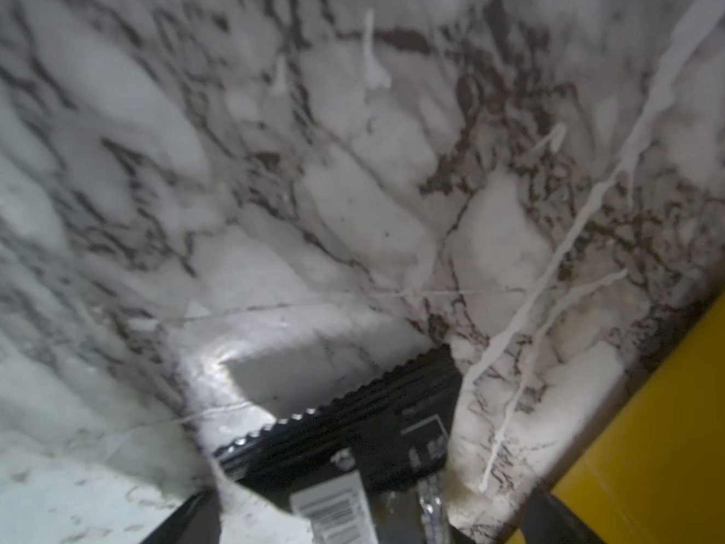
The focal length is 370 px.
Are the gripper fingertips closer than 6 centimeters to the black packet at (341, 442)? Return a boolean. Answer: True
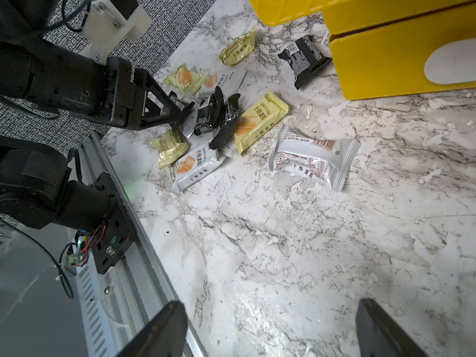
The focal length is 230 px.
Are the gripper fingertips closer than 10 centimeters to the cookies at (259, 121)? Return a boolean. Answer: False
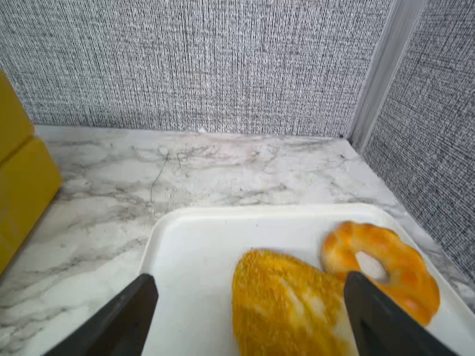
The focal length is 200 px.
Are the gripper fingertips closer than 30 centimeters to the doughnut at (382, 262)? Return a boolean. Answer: True
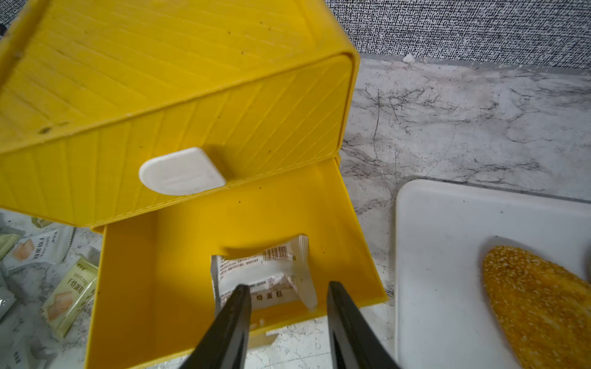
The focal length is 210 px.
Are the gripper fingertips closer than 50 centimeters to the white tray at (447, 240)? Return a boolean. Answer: True
